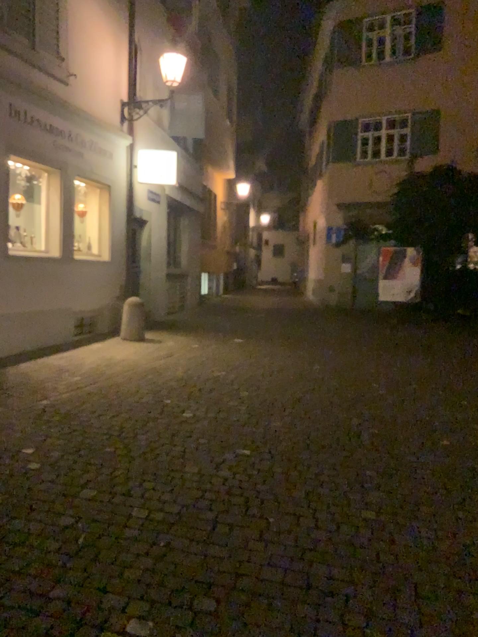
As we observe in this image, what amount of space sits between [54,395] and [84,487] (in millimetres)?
1852

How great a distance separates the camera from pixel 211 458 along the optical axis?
3.87 m

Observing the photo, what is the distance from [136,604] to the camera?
2.29 meters

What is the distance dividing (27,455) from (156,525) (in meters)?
1.27

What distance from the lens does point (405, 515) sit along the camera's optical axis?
323 cm

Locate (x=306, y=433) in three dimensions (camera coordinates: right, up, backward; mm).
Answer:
(579, -1032, -4539)

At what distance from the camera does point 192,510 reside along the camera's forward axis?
3105mm

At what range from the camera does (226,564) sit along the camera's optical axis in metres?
2.61

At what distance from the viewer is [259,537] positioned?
9.43 feet

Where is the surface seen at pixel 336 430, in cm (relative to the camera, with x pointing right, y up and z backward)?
(86, -104, -467)

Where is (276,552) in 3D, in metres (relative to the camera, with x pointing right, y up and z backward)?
(0.20, -1.24, -2.74)

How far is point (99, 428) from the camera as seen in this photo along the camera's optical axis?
4.27 m

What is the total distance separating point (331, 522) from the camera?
121 inches

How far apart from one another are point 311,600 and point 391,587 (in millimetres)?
418

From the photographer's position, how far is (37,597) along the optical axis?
89.8 inches
